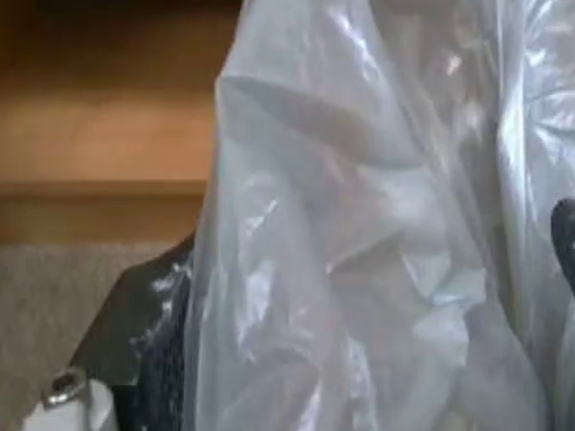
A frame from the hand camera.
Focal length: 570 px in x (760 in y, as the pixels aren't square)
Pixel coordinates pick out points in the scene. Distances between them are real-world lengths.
- Say how far point (143, 97) is from point (200, 162).
- approximately 8.5 centimetres
- Can you tell how far point (180, 179) is from the camera?
- approximately 46.4 centimetres
- What depth does the camera see point (200, 162) at?
- approximately 47.3 centimetres
